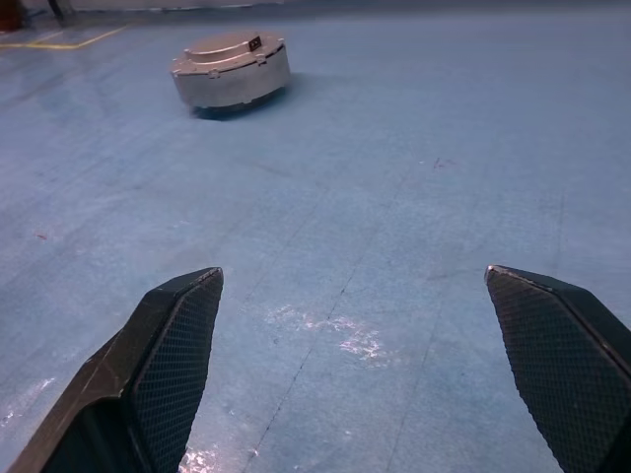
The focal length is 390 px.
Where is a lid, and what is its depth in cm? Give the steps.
Position in the image: (220, 53)
Opposite edges: (174, 62), (283, 40)
Size in the image = sqrt((283 - 174)^2 + (62 - 40)^2) = 111 px
Physical size ≈ 9.3 cm
Distance from the camera = focal length * physical size / size in the image = 390 * 9.3 / 111 = 32.7 cm
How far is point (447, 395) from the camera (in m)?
0.125
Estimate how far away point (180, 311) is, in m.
0.075
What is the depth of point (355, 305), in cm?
15.7
